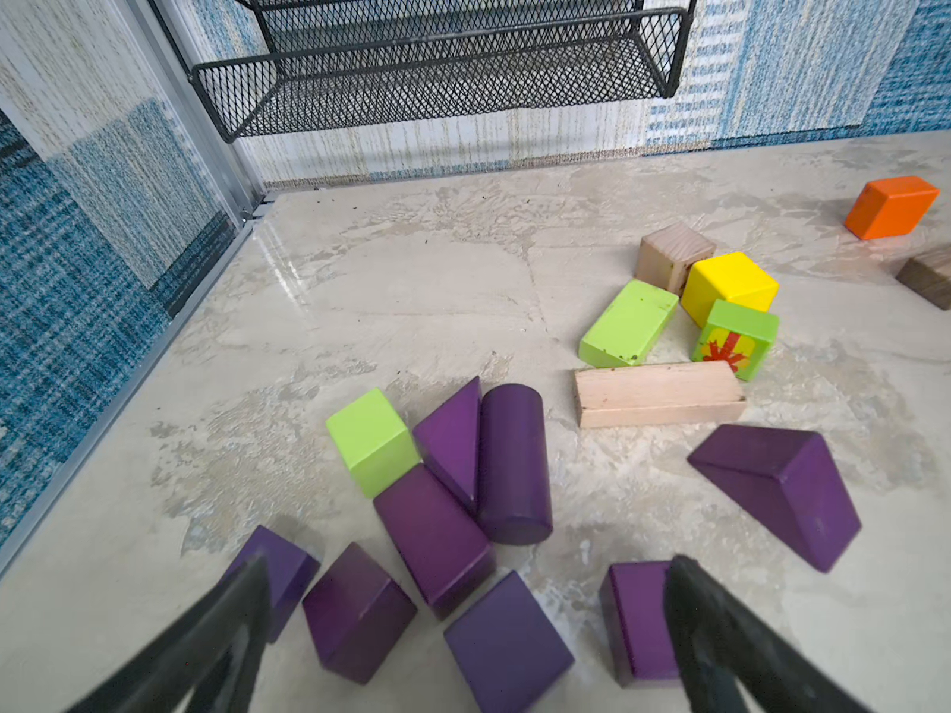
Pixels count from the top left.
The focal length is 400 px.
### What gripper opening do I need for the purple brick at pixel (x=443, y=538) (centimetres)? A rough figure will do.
~3 centimetres

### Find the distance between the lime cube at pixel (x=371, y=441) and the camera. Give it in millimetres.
~176 millimetres

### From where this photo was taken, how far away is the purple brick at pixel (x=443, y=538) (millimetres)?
~155 millimetres

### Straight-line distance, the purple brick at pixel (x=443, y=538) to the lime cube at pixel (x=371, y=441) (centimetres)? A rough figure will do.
~5 centimetres

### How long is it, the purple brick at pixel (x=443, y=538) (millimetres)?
~58 millimetres

